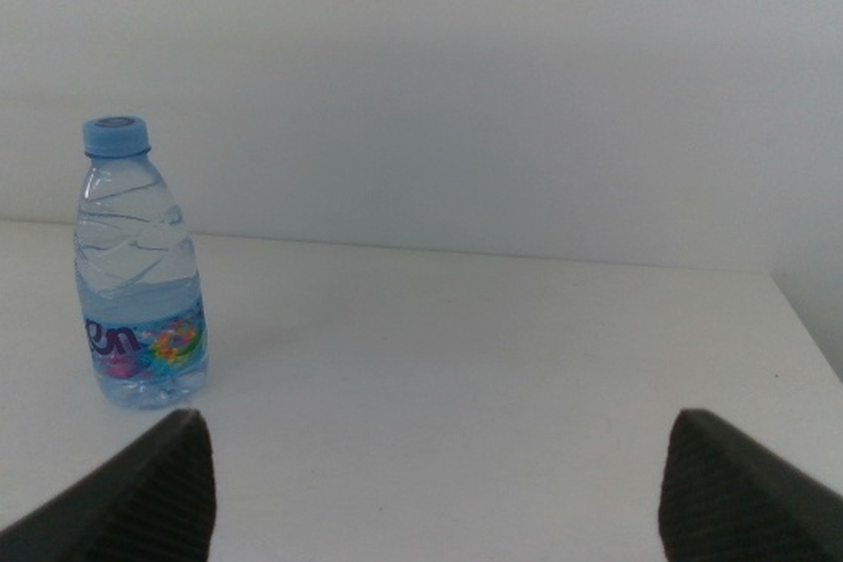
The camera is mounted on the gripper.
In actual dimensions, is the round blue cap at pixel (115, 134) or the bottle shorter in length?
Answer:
The round blue cap
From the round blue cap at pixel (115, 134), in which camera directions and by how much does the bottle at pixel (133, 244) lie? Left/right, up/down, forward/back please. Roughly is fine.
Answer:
Right 0 inches / down 2 inches / forward 1 inch
